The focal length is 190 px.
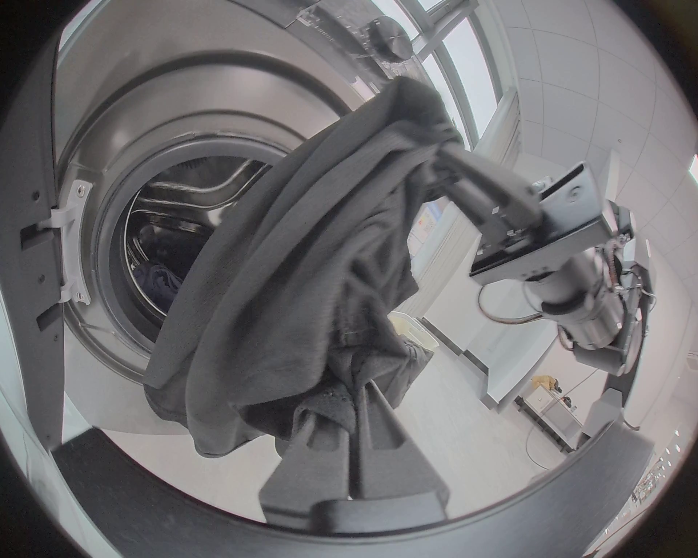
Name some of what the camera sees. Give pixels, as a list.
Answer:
- dark garment (305, 275)

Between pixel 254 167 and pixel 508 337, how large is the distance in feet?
9.34

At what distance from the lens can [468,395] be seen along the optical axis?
1.25 m

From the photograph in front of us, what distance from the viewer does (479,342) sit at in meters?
2.07

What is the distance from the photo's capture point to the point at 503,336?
6.195 ft

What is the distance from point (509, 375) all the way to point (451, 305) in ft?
3.86

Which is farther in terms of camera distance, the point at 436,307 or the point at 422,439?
the point at 436,307

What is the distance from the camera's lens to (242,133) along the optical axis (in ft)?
0.41

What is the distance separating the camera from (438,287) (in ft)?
7.17

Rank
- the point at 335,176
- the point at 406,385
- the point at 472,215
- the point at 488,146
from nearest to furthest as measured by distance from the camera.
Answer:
1. the point at 335,176
2. the point at 472,215
3. the point at 406,385
4. the point at 488,146

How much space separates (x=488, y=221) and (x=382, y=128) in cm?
8.3

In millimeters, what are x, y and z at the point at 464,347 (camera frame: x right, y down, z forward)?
(1444, 863, 2037)

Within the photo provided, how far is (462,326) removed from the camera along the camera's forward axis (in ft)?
6.88

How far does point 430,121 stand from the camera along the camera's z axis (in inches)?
3.00

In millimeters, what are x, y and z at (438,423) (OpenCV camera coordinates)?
(491, 793, 804)

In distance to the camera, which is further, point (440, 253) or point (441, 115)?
point (440, 253)

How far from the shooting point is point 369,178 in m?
0.07

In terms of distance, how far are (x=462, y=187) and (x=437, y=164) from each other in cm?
2.1
